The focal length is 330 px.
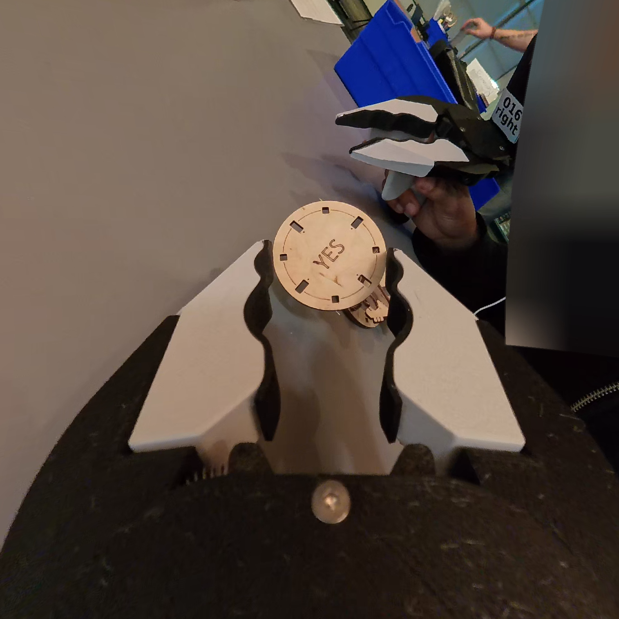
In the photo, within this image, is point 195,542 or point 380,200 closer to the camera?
point 195,542

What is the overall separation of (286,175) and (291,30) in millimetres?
261

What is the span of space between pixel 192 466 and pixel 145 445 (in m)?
0.010

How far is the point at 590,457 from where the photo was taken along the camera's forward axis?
0.193 feet

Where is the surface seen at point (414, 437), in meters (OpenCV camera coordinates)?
(0.023, 0.027, 0.073)

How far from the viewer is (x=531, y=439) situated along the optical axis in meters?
0.062

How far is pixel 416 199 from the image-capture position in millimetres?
315

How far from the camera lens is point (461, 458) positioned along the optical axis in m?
0.064

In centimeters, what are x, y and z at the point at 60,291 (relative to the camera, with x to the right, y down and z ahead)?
(-8.0, -0.7, 11.4)

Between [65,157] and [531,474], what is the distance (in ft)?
0.570

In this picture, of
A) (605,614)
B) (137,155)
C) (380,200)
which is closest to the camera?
(605,614)

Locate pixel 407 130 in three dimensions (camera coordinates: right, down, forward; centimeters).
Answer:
(8.6, -15.5, 26.2)

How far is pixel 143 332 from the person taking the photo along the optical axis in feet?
0.421

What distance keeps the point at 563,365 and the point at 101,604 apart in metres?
0.374

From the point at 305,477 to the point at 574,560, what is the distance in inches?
1.53

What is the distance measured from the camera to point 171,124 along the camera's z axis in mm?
174

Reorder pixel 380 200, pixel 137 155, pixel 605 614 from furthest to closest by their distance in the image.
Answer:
pixel 380 200 > pixel 137 155 > pixel 605 614

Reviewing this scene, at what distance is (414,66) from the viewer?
0.374 metres

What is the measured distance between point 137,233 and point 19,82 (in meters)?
0.068

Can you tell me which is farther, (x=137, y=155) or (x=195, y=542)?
(x=137, y=155)

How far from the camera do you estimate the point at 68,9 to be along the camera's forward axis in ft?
0.503

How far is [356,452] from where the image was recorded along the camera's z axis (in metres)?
0.185
